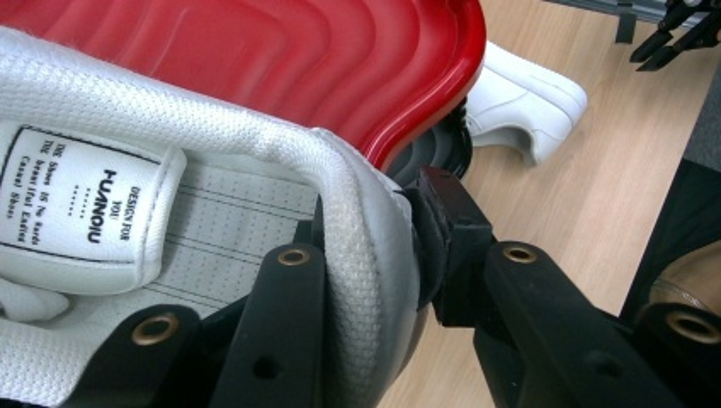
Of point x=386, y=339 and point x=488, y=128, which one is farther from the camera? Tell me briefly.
Point x=488, y=128 is the more distant one.
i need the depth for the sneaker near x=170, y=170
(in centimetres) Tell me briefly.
Depth: 13.1 centimetres.
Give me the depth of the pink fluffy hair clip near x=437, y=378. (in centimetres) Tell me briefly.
I can't see the pink fluffy hair clip here.
